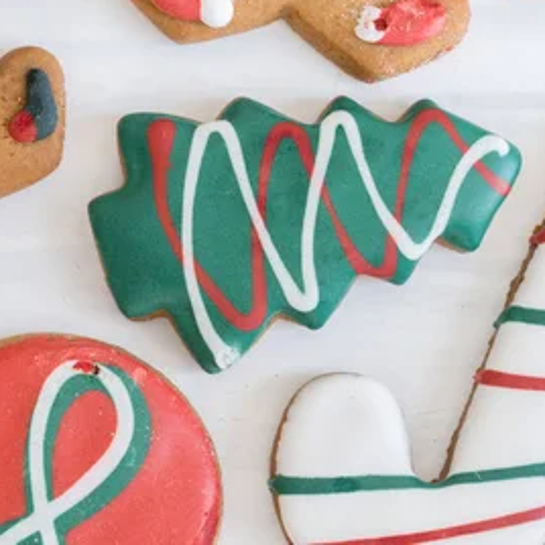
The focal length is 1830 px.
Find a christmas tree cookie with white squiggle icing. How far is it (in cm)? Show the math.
Pixel: (285, 212)
Edge pixels: (102, 253), (517, 163)
Span in the image = √((517 - 102)² + (253 - 163)²) = 425 px
Physical span ≈ 8.7 cm
Depth = focal length × physical span / span in the image = 1830 × 8.7 / 425 = 37.5 cm
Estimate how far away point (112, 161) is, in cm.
38.4
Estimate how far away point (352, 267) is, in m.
0.378
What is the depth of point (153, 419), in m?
0.375
